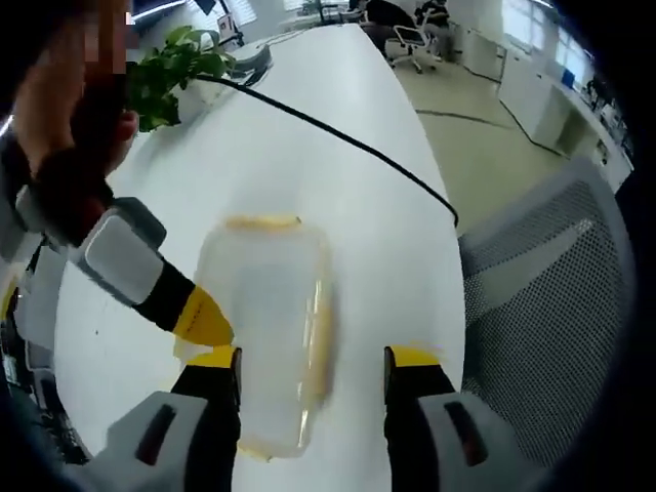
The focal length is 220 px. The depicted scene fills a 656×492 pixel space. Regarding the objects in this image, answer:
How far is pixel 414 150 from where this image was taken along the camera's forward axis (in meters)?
0.27

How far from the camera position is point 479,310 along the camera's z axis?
188 millimetres

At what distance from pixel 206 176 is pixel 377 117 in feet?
1.03

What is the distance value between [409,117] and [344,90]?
16.2 centimetres

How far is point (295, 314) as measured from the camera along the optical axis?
0.21 m

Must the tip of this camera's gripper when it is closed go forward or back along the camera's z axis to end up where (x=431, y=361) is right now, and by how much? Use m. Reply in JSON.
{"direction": "back", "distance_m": 0.042}

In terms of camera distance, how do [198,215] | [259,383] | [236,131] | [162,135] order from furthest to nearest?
[162,135], [236,131], [198,215], [259,383]

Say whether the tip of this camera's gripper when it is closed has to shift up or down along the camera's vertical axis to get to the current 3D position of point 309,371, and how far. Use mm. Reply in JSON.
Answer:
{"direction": "down", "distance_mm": 67}

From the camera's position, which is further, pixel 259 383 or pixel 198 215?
pixel 198 215

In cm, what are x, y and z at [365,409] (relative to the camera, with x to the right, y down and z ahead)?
(3.9, 14.9, 15.6)

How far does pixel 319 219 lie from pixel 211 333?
0.18 metres

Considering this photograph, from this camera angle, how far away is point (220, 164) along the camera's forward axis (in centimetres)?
33.4

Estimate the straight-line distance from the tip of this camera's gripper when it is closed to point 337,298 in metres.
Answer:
0.08

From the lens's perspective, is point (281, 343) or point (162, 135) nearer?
point (281, 343)

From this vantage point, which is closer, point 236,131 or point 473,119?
point 236,131

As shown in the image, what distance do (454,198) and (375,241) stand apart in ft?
3.85

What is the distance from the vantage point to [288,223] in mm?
252

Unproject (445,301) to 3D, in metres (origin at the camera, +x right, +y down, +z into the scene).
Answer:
(0.120, 0.054, 0.185)

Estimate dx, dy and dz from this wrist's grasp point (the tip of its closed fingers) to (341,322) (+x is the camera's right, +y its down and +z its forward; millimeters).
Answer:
(20, 20, 72)

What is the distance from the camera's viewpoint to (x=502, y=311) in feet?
0.52

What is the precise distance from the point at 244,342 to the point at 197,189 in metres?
0.27

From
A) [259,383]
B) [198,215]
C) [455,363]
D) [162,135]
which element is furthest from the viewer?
[162,135]

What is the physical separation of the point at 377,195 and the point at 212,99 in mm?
515

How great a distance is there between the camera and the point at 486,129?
1.27 m

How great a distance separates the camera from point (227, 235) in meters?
0.26

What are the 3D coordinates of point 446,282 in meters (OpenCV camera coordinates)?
(0.125, 0.035, 0.192)

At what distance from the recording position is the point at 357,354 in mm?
181
